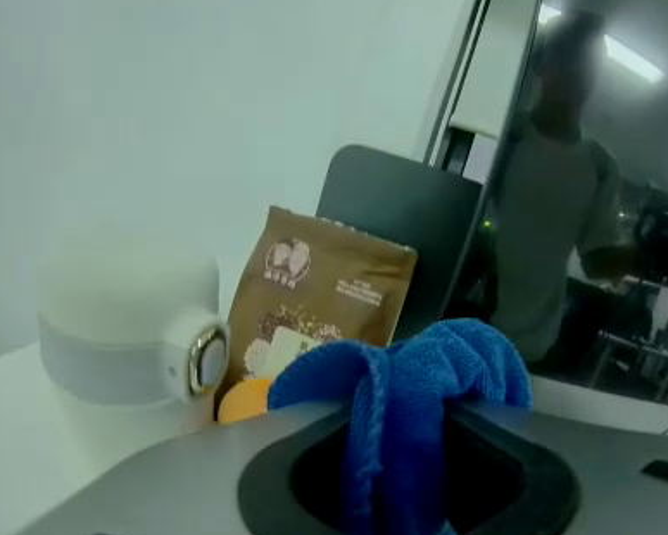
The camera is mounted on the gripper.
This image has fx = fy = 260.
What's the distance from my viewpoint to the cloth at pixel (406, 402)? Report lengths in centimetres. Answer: 8.5 centimetres
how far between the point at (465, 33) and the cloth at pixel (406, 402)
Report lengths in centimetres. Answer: 64.2 centimetres
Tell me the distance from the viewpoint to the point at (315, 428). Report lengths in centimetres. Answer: 7.8 centimetres
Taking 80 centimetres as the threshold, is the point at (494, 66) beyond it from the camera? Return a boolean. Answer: false
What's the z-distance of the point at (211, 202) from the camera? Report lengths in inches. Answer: 15.7 inches
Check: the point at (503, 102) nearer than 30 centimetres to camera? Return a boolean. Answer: false
